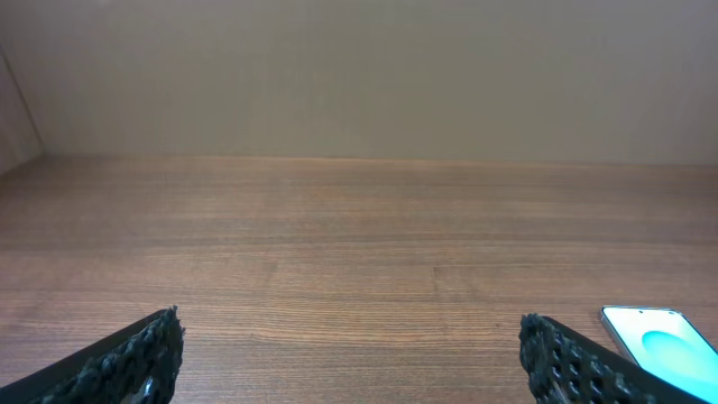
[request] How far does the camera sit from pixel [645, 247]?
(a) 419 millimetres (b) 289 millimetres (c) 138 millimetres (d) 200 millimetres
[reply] (a) 419 millimetres
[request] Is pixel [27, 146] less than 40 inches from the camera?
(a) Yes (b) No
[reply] (a) Yes
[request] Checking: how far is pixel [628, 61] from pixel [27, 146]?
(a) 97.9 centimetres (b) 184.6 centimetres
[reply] (a) 97.9 centimetres
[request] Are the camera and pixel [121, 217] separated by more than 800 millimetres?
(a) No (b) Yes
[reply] (a) No
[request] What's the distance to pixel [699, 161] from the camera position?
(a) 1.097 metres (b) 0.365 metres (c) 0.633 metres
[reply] (c) 0.633 metres
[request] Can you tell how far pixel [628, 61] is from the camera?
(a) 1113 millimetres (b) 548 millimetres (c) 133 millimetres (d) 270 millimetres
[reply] (b) 548 millimetres
